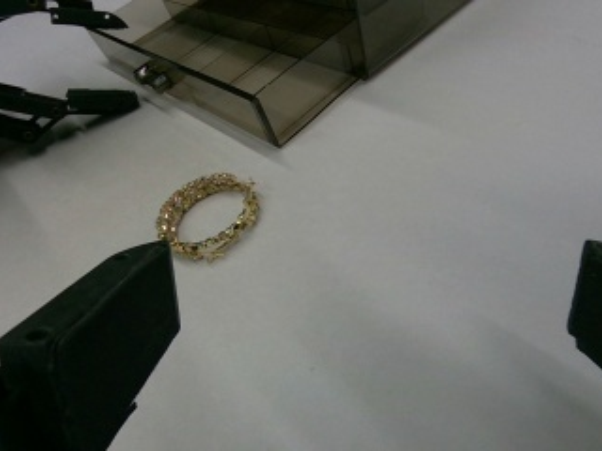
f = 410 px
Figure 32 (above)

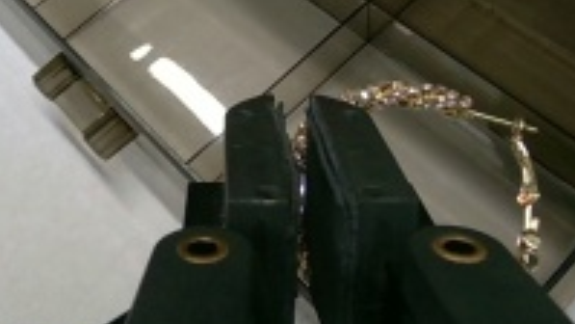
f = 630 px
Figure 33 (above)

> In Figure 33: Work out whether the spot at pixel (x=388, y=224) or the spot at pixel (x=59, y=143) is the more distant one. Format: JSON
{"value": "spot at pixel (x=59, y=143)"}
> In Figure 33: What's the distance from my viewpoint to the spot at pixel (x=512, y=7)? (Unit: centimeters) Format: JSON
{"value_cm": 13.0}
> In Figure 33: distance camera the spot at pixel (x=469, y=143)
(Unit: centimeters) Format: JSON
{"value_cm": 16.3}
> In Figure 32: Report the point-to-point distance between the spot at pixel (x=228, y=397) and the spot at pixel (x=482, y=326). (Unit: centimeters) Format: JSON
{"value_cm": 8.3}
